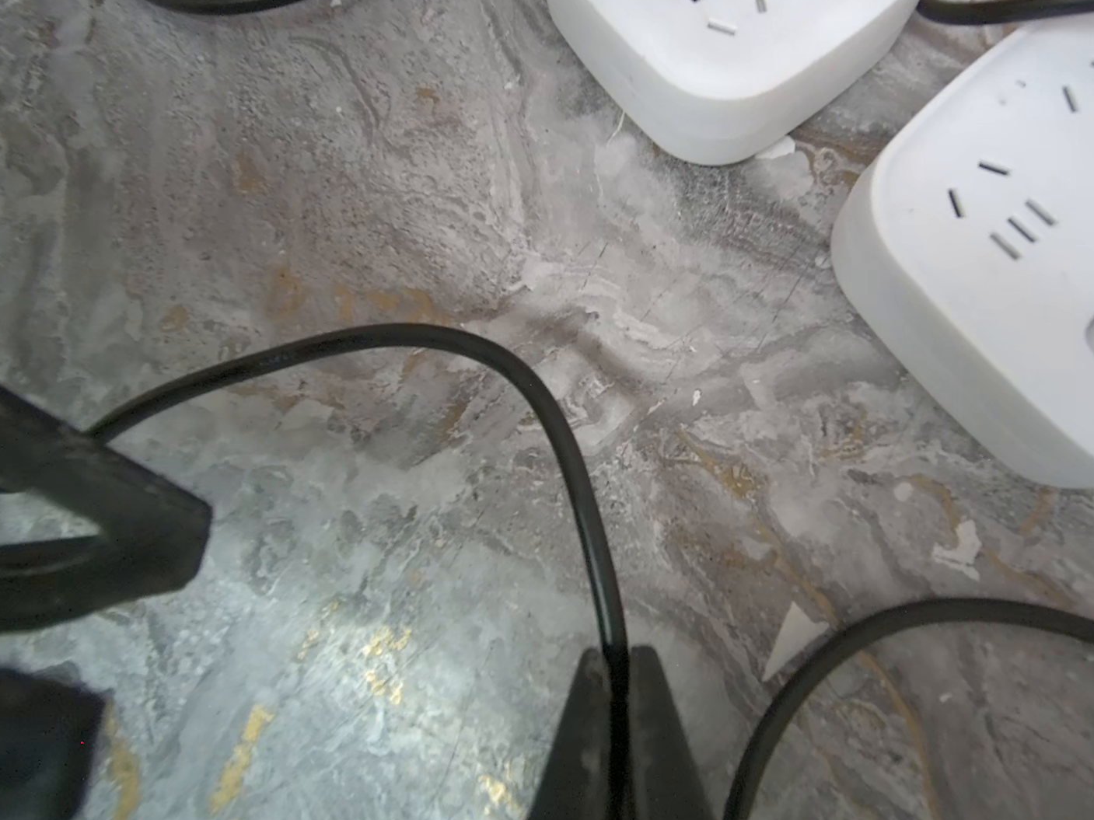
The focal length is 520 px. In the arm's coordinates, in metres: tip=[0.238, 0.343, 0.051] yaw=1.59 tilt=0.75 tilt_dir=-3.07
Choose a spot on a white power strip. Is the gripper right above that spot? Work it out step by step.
White power strip: at (723, 33)
Going straight down, the gripper lands at: (632, 641)
Offset right in the picture ≈ 0.024 m
Offset up in the picture ≈ 0.144 m
Picture right, in the arm's axes = (cos(yaw), sin(yaw)) = (cos(1.59), sin(1.59)) = (-0.019, 1.000)
Picture up, in the arm's axes = (-sin(yaw), cos(yaw)) = (-1.000, -0.019)
Move = offset right × picture right + offset up × picture up = 0.024 × (-0.019, 1.000) + 0.144 × (-1.000, -0.019) = (-0.144, 0.021) m
Goal = tip + move = (0.238, 0.343) + (-0.144, 0.021) = (0.094, 0.364) m
Distance to move = √((-0.144)² + 0.021²) = 0.146 m
Lined up (within 0.02 m)? 0.146 ≥ 0.02, so no
